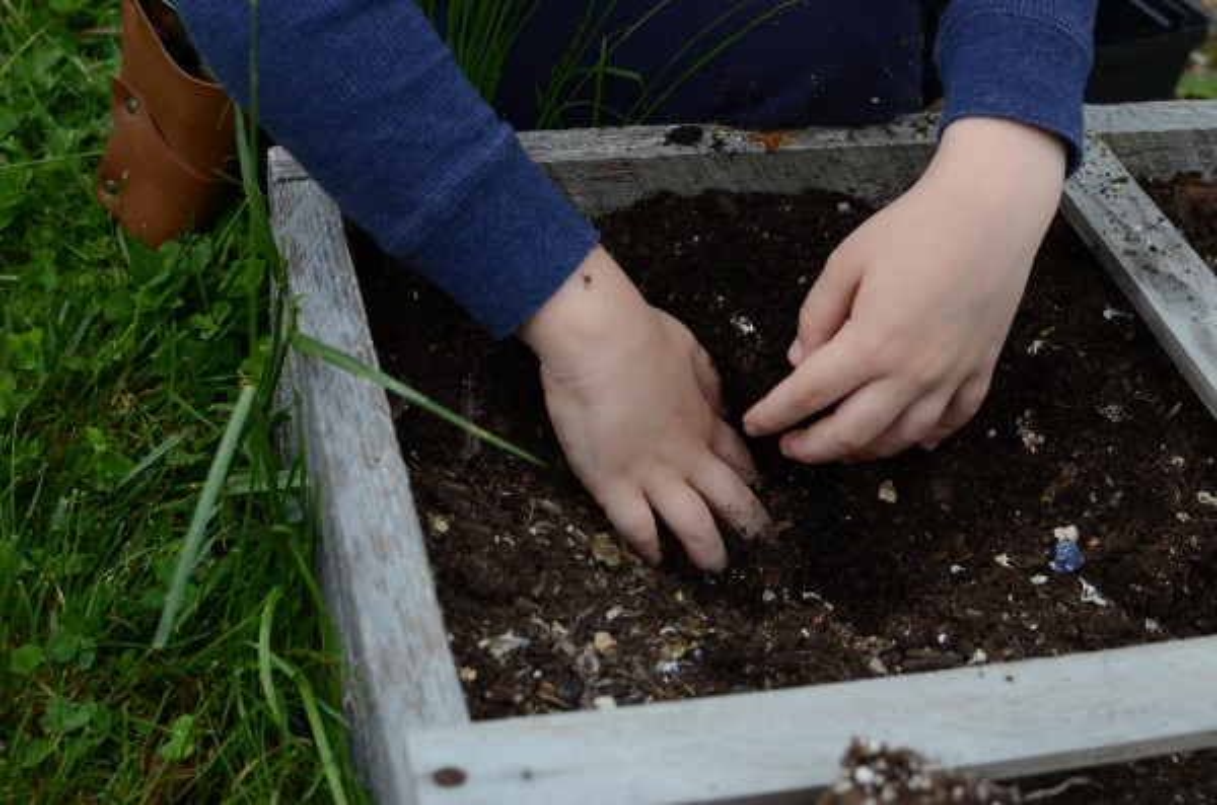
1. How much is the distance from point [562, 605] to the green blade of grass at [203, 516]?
0.136m.
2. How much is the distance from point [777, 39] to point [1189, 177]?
0.205m.
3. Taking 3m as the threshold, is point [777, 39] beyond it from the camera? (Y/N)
N.
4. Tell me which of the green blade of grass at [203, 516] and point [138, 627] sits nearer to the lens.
The green blade of grass at [203, 516].
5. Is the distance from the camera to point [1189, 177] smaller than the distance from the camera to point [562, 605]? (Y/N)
N.
